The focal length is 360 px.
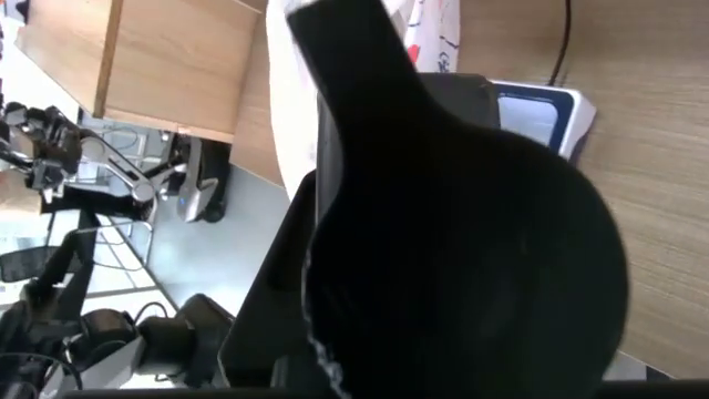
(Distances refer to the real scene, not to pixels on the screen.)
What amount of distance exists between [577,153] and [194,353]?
0.583 meters

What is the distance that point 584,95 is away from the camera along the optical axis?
13.46 inches

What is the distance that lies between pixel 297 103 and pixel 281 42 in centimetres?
7.4

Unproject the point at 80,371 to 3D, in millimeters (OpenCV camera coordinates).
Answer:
(-348, 224, 459)

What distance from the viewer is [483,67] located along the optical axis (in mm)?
416

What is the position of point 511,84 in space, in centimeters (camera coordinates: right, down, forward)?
(15.7, -11.1, 35.8)

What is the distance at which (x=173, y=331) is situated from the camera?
550mm

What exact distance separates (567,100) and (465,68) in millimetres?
143

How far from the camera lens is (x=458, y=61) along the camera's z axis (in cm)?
44.1

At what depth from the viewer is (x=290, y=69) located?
45.2cm

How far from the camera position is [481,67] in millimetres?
418

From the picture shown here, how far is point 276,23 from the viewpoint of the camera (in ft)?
1.420

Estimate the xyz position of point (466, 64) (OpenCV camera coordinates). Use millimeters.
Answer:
(136, -158, 432)

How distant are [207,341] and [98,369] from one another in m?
0.141

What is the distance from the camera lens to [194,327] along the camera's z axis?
574mm

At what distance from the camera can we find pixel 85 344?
464 millimetres
